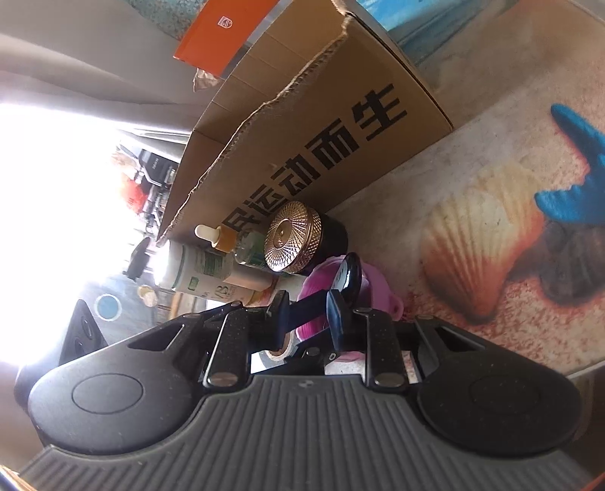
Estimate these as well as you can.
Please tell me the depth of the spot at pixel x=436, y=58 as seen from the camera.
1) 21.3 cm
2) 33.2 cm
1
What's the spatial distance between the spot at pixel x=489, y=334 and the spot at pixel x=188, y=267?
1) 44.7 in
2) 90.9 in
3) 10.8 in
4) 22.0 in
3
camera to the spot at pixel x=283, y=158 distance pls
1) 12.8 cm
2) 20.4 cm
2
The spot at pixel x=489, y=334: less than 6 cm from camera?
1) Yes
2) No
2
